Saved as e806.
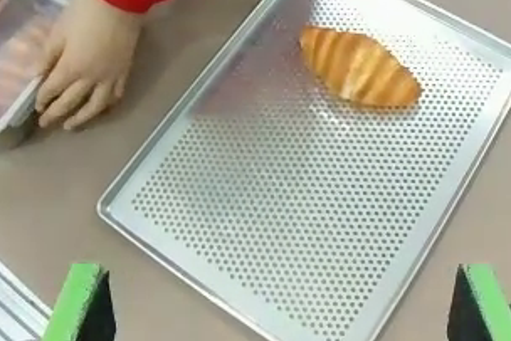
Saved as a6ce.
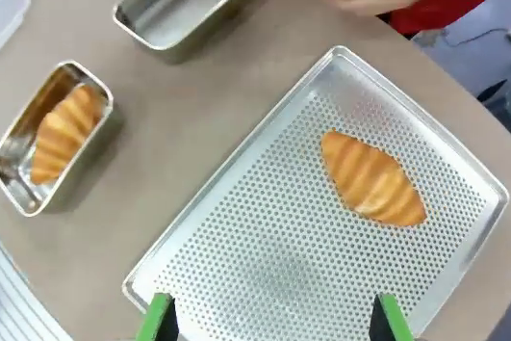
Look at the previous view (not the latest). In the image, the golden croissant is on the right.
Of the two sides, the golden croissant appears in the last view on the left.
